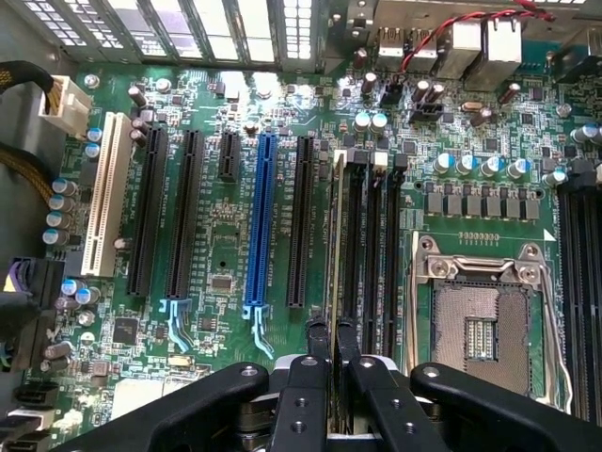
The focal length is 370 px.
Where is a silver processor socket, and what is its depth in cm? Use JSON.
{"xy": [480, 320], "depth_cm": 19.0}
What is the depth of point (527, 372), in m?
0.19
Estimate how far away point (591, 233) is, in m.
0.19
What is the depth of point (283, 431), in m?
0.07
